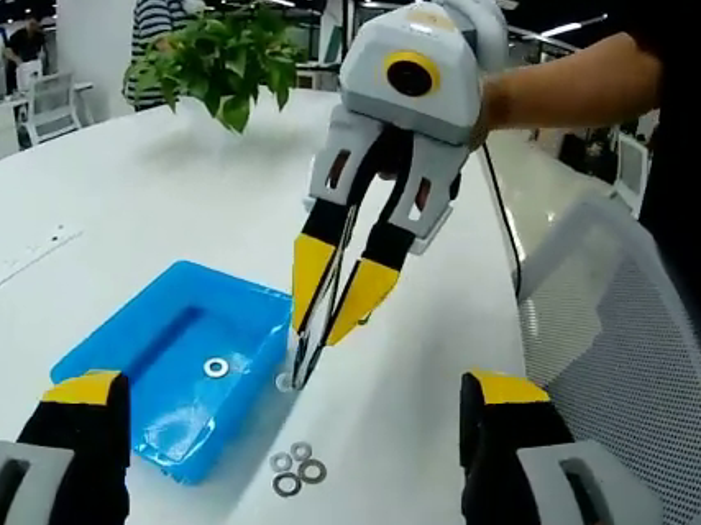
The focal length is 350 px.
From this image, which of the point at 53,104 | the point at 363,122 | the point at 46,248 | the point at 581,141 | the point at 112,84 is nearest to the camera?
the point at 363,122

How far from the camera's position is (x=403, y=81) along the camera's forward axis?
0.150 meters

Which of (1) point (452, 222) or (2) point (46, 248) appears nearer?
(2) point (46, 248)

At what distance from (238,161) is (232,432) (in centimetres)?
57.9

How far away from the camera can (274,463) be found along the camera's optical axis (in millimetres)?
208

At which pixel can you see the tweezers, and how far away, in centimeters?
[302,337], 17.2 centimeters

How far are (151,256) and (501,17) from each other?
416mm

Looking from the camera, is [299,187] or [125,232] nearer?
[125,232]

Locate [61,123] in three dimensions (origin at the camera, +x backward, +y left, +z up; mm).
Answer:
(-1789, 2161, 1011)

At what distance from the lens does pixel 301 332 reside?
0.169 m

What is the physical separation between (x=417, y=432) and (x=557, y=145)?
542.1 centimetres

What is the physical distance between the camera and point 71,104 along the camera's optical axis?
1837 millimetres

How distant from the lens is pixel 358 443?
232 mm

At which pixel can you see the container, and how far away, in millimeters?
(173,360), 257 millimeters

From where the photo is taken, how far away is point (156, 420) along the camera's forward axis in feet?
0.682

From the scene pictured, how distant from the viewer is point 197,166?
625mm

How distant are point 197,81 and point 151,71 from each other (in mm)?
109

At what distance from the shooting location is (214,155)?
0.693 m

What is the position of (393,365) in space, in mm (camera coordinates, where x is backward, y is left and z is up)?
(-301, -40, -92)
